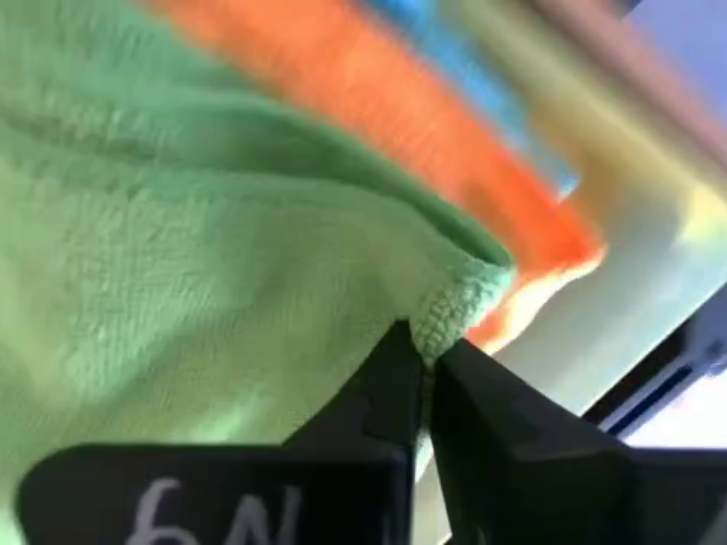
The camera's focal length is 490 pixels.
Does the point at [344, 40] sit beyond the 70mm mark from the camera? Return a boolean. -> true
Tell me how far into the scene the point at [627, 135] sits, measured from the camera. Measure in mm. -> 148
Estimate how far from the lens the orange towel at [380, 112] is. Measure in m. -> 0.125
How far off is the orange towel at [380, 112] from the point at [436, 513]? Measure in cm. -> 16.2
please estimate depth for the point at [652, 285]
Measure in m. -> 0.167
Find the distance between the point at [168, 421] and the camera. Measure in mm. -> 136
